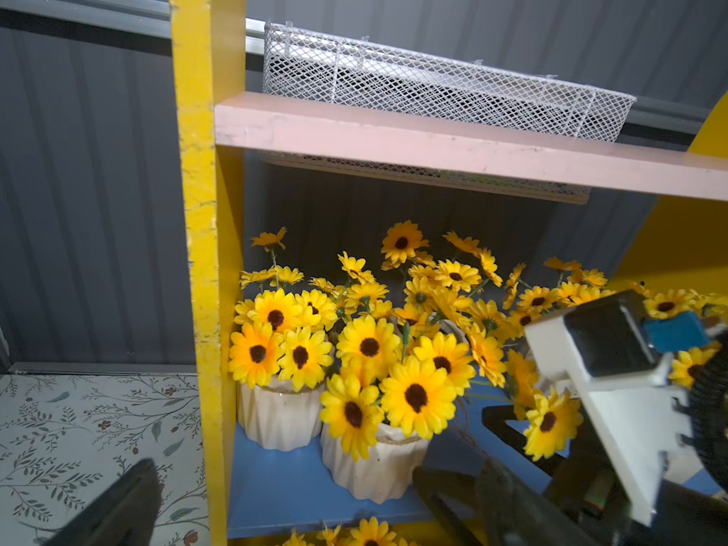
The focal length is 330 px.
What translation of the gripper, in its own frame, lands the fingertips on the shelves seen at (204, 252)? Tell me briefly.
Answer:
It's 47 mm left, 40 mm up and 66 mm forward.
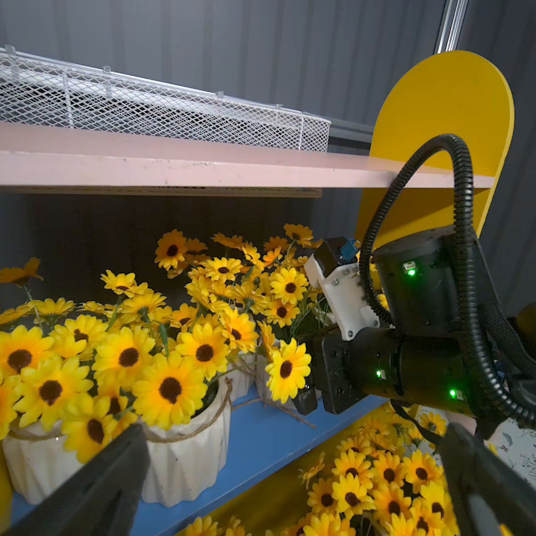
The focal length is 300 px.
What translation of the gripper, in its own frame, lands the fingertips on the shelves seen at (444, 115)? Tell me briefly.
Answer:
It's 201 mm right, 76 mm up and 379 mm forward.
